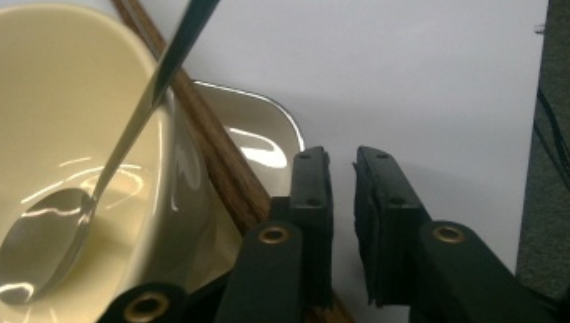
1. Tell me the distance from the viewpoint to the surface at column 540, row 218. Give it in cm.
Relative to the camera, the surface at column 540, row 218 sits at a depth of 70.5 cm.
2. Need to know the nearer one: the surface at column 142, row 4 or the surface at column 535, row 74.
The nearer to the camera, of the surface at column 142, row 4 and the surface at column 535, row 74, is the surface at column 535, row 74.
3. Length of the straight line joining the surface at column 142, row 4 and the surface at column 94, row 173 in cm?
As the crow flies, the surface at column 142, row 4 to the surface at column 94, row 173 is 11.9 cm.
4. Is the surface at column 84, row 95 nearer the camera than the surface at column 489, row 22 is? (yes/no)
Yes.
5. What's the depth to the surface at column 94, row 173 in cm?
The z-distance from the camera to the surface at column 94, row 173 is 14.0 cm.
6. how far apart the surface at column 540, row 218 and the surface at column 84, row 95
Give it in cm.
The distance separating the surface at column 540, row 218 and the surface at column 84, row 95 is roughly 84.0 cm.
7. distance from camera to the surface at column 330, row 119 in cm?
The camera sees the surface at column 330, row 119 at a depth of 14.8 cm.
